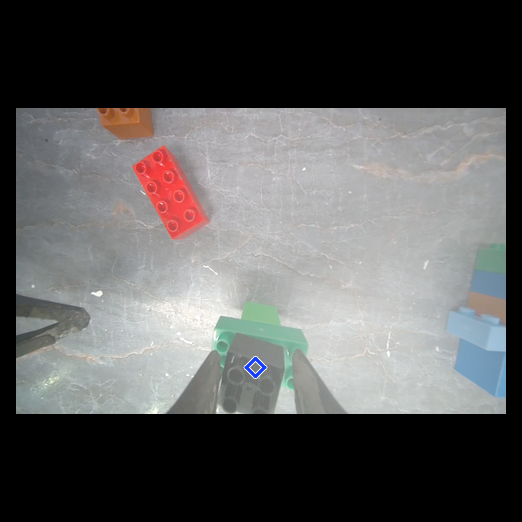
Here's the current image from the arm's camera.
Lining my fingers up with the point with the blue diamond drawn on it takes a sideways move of 0.1 centimeters to the left.
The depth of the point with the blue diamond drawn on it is 9.0 centimeters.
